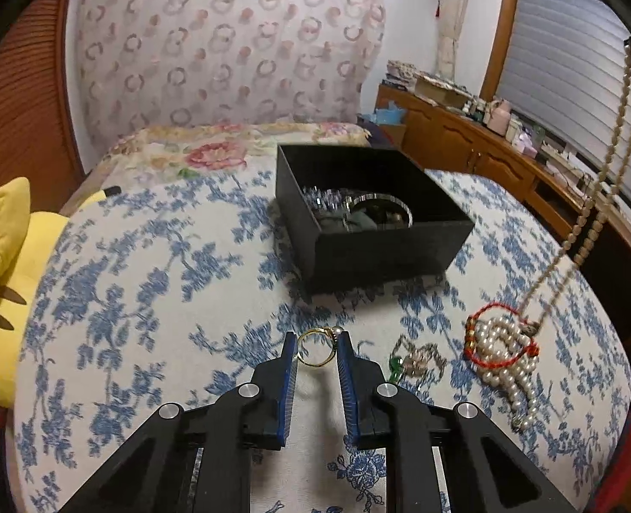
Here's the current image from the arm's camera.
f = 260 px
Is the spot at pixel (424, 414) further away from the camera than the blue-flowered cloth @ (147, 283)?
No

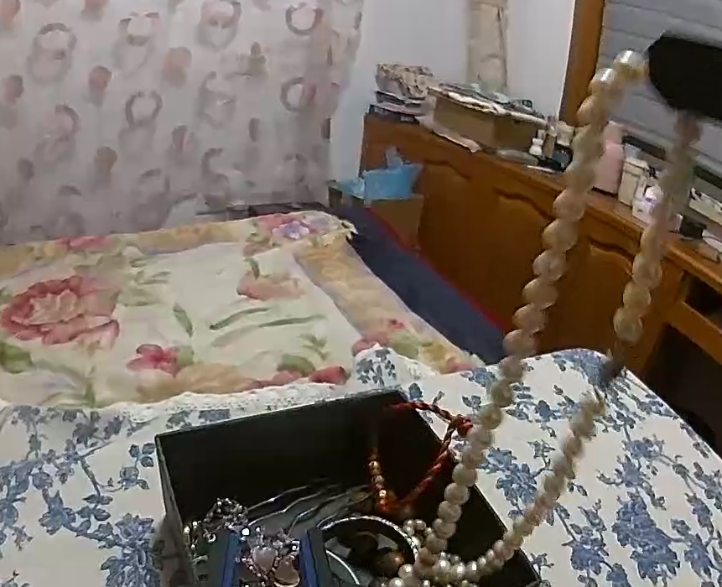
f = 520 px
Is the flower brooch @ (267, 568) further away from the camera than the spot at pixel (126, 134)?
No

